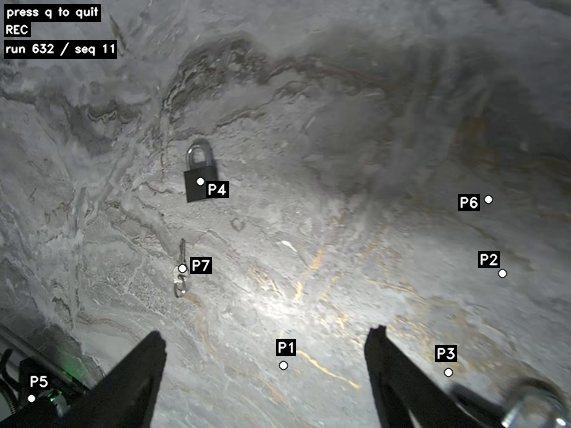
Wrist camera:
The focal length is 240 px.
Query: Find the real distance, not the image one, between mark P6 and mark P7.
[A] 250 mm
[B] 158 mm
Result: A
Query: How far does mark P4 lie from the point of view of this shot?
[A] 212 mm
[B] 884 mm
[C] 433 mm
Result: A
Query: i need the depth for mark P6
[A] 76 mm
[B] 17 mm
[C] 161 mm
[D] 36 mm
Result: C
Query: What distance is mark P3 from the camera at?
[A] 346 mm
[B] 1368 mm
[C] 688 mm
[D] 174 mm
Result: D
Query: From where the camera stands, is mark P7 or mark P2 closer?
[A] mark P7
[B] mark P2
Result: B
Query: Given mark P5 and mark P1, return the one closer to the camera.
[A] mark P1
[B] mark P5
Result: A
